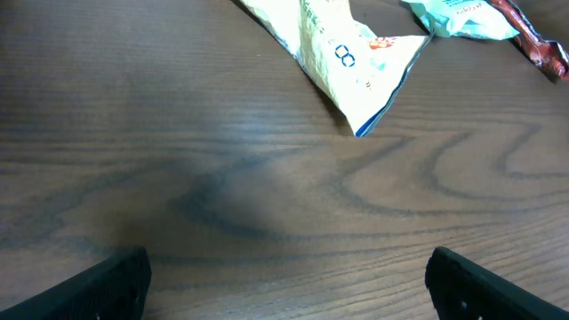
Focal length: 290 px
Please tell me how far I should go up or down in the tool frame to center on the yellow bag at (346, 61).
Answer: You'd move 4.3 centimetres up.
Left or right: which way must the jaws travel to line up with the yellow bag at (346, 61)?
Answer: Right, I think.
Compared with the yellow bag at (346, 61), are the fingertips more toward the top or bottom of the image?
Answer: The fingertips are nearer the bottom of the image than the yellow bag at (346, 61).
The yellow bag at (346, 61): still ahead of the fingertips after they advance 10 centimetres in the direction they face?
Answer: yes
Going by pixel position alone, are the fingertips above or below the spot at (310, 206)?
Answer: In the picture, the fingertips are below the spot at (310, 206).
